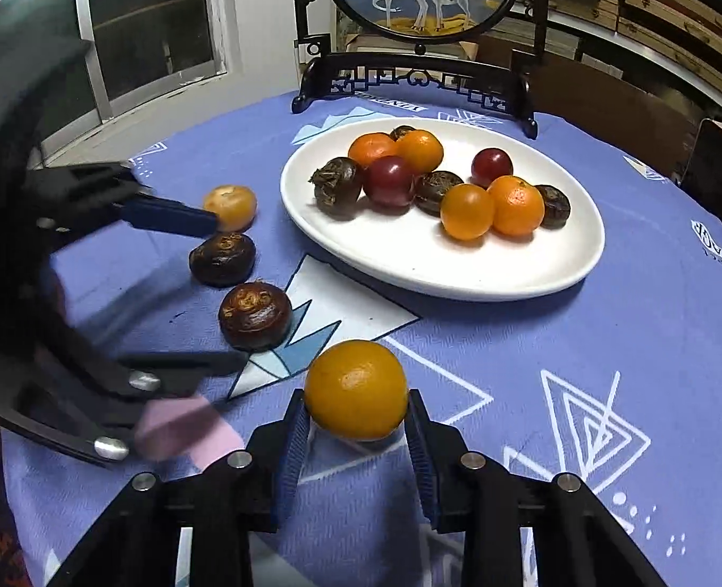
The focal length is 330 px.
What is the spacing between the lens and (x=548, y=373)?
155mm

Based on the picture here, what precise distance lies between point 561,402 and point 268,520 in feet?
0.500

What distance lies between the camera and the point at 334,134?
0.944 ft

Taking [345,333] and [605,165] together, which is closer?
[345,333]

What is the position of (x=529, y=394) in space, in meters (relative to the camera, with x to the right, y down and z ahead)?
(0.087, 0.051, 0.147)

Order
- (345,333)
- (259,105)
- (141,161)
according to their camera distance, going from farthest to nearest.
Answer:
(259,105) > (141,161) > (345,333)

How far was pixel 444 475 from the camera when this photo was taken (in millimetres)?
70

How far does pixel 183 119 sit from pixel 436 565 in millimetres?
1478

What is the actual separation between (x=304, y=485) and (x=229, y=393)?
0.061 m

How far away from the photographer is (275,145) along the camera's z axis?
367 millimetres

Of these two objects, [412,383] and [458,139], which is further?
[458,139]

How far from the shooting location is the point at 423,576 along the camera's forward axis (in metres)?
0.092

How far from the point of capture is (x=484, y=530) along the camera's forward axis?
0.048 meters

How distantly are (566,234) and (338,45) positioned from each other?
1619 mm

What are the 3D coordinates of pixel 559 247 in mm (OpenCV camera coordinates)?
(147, -36, 210)

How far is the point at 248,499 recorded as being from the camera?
62 mm

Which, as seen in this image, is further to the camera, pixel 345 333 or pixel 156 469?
pixel 345 333

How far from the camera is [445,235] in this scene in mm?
223

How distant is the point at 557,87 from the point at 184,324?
1269mm

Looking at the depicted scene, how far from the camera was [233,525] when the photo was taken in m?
0.050

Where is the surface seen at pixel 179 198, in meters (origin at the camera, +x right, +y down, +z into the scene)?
(-0.185, -0.101, 0.290)

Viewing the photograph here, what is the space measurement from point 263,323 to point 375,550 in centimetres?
11.9

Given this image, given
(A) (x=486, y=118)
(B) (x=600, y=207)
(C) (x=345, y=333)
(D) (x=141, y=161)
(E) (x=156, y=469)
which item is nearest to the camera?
(E) (x=156, y=469)
